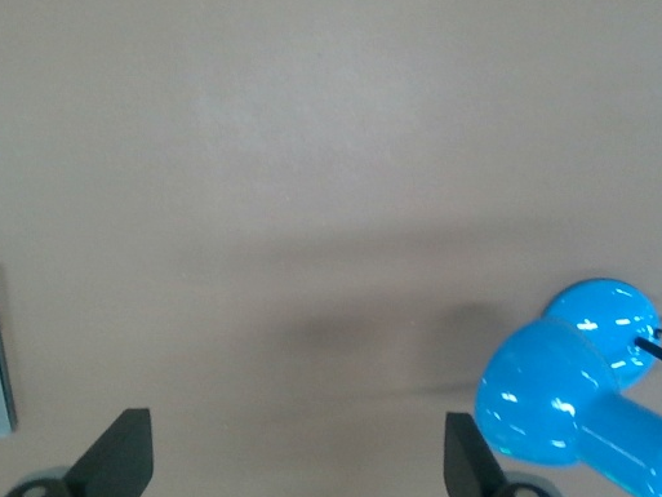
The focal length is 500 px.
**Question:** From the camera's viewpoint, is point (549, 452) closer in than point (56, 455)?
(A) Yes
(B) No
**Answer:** (A)

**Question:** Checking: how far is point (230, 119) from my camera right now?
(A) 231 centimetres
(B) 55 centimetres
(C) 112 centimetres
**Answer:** (B)

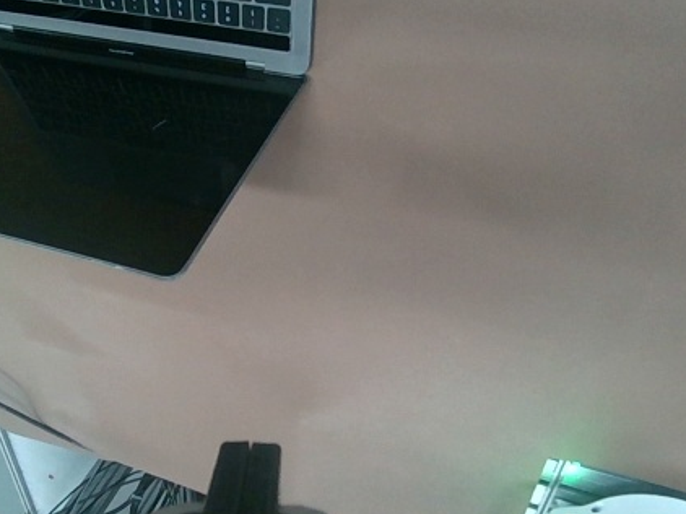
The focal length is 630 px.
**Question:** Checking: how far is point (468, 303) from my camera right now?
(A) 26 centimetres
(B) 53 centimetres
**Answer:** (B)

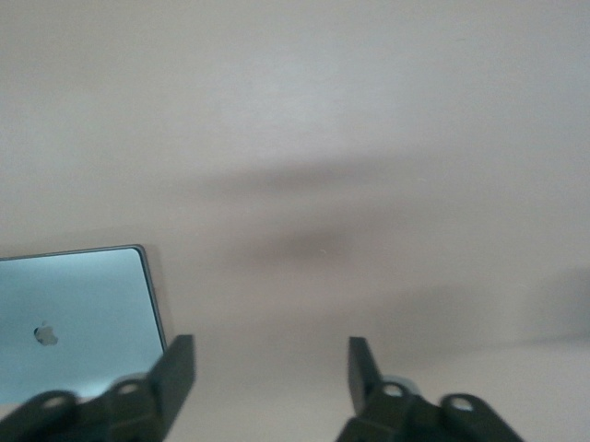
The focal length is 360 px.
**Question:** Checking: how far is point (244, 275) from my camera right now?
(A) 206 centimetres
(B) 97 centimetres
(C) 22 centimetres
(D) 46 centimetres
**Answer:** (D)

